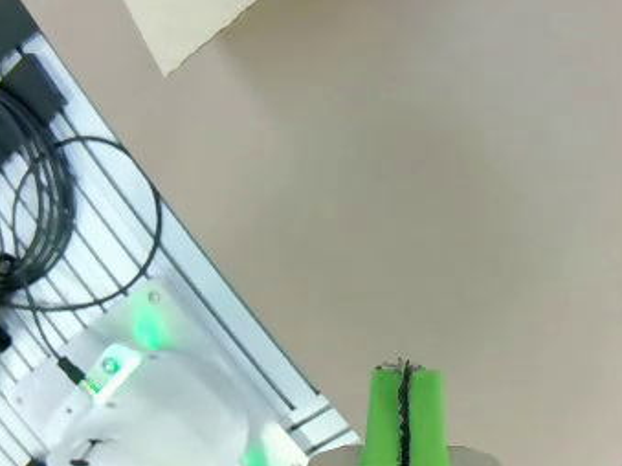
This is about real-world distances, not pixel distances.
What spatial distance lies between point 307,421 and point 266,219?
277 mm

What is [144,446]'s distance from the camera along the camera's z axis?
0.475 meters

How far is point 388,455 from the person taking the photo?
0.390 feet

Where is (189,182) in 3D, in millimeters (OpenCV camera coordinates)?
(-76, -31, 413)

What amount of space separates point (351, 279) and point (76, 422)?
0.280 m

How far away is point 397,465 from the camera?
117 mm

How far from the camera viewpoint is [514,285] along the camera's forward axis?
400mm

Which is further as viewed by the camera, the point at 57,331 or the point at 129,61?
the point at 57,331

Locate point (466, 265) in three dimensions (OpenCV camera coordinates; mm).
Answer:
(96, 20, 402)

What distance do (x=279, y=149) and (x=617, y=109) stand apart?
205mm

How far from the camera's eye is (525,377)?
16.35 inches

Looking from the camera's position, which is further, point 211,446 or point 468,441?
point 211,446

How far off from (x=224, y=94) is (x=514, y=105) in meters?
0.173

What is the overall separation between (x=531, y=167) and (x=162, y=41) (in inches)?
9.29

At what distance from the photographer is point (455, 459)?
122mm

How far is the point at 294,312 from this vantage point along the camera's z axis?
16.78 inches

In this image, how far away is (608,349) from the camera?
0.403m

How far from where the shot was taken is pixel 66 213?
1.926ft

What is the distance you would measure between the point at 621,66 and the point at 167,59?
266 mm

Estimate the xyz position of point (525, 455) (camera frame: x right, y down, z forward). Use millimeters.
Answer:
(148, 156, 431)

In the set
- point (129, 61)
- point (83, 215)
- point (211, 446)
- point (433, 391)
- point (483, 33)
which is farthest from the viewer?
point (83, 215)

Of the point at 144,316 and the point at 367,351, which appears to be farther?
the point at 144,316

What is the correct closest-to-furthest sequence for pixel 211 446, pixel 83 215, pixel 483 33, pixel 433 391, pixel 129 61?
pixel 433 391
pixel 483 33
pixel 129 61
pixel 211 446
pixel 83 215
